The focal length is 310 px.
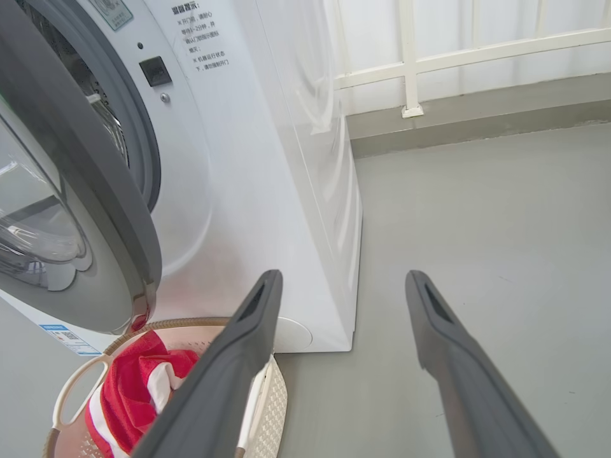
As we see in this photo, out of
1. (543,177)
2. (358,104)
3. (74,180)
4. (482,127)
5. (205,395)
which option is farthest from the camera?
(358,104)

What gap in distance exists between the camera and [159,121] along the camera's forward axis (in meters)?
0.33

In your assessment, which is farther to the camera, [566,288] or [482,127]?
[482,127]

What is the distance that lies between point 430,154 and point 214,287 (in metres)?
0.84

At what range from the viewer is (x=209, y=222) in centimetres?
38.8

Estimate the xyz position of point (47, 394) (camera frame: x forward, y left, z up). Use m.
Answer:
(0.676, 0.538, -0.346)

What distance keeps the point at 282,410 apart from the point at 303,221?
30.5cm

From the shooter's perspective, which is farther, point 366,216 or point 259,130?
point 366,216

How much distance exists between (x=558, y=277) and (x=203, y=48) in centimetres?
65.9

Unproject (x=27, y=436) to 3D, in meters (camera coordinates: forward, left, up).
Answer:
(0.605, 0.525, -0.393)

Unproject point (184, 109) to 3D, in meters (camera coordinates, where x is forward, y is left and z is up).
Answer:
(0.317, 0.119, 0.119)

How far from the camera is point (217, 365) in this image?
7.1cm

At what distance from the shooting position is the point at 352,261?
610 mm

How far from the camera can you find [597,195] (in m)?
0.65

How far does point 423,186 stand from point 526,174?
27.2 centimetres

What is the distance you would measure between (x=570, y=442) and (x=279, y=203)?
0.47 metres

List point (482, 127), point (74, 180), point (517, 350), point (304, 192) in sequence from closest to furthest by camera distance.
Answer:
point (74, 180) < point (304, 192) < point (517, 350) < point (482, 127)

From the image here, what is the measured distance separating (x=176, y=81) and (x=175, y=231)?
19.8 centimetres

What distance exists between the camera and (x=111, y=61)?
0.30 m

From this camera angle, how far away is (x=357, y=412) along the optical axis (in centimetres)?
46.4

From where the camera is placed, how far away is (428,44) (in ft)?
3.42

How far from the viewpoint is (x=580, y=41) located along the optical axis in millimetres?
910

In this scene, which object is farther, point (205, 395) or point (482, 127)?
point (482, 127)
